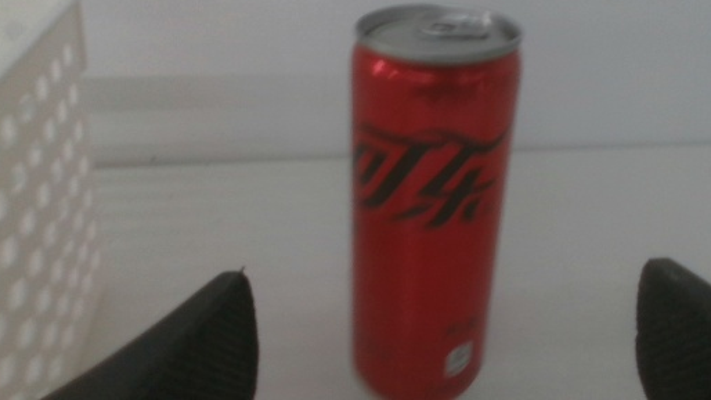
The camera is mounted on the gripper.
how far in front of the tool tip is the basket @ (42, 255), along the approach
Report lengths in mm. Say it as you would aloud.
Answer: Ninety-five millimetres
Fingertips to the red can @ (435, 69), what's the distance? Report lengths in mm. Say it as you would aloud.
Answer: Eighty-four millimetres
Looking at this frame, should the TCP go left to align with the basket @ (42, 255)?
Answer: Yes
